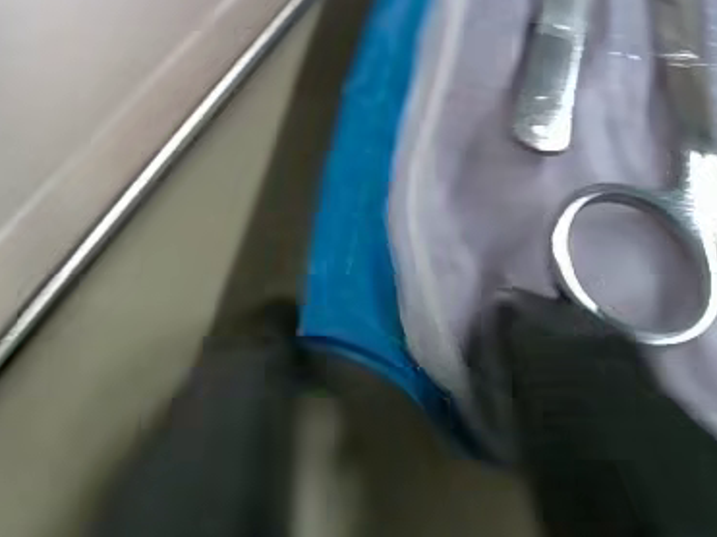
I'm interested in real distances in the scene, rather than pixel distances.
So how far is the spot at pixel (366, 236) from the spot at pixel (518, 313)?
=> 21 mm
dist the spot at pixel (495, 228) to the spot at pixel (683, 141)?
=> Roughly 41 mm in a straight line.
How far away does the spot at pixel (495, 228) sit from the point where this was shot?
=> Roughly 109 mm.
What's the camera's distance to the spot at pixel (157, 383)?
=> About 107 mm.
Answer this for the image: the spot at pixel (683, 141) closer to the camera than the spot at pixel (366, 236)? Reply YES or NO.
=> NO.
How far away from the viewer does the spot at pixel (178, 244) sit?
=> 122 mm from the camera.
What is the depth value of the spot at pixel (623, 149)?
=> Depth: 124 mm.
